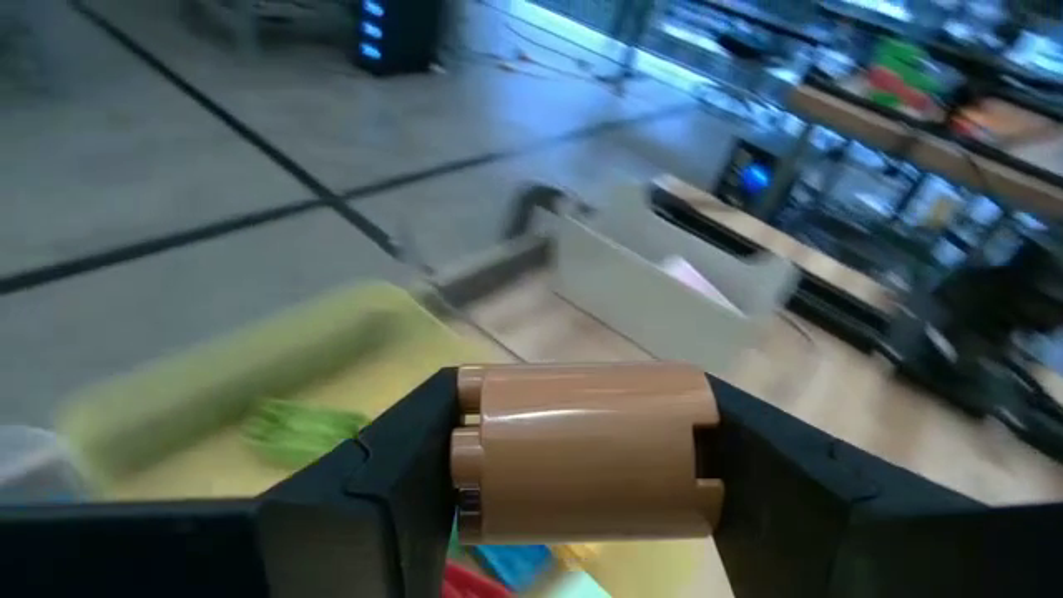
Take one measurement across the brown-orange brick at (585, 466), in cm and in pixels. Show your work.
Actual span ≈ 3.1 cm
Edge pixels: (583, 365), (587, 542)
Apparent span = √((587 - 583)² + (542 - 365)²) = 177 px
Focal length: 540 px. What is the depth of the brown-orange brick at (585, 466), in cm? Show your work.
Depth = focal length · actual span / apparent span = 540 · 3.1 / 177 = 9.5 cm
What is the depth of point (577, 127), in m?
3.37
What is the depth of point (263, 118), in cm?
250.4
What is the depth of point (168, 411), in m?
0.28
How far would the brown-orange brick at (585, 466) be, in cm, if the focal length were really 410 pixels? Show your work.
Depth = focal length · actual span / apparent span = 410 · 3.1 / 177 = 7.2 cm
